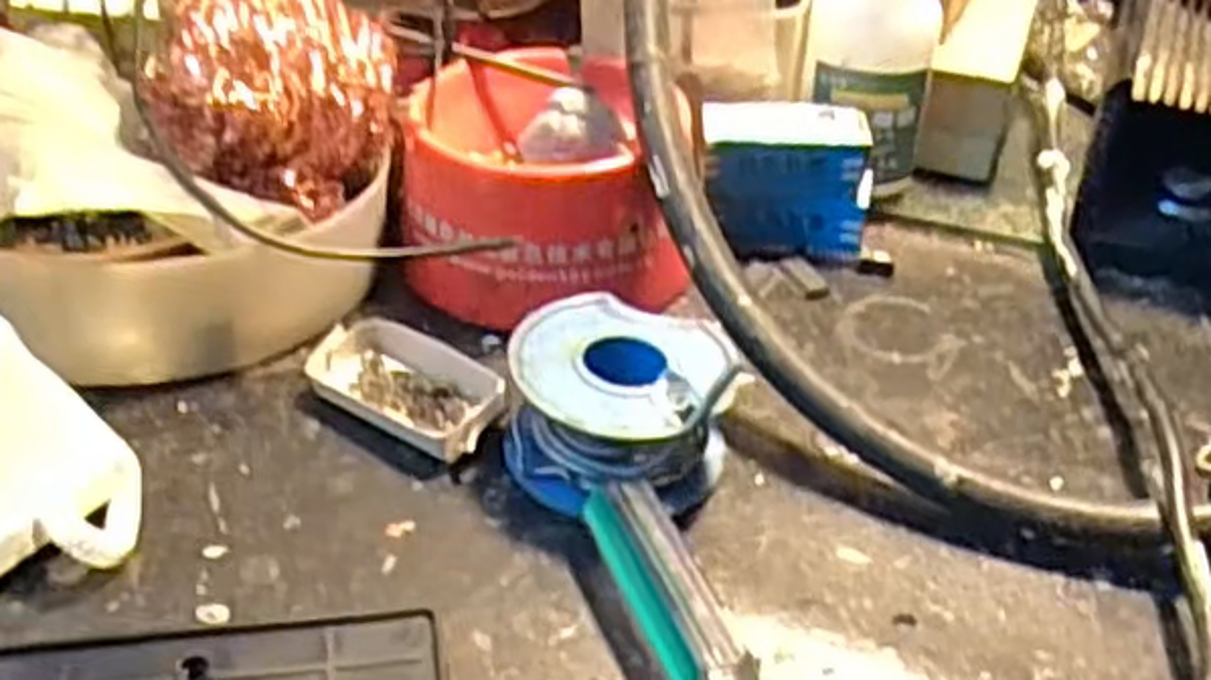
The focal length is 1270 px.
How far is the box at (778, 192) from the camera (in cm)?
38.2
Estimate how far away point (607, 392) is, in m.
0.281
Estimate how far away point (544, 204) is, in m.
0.344
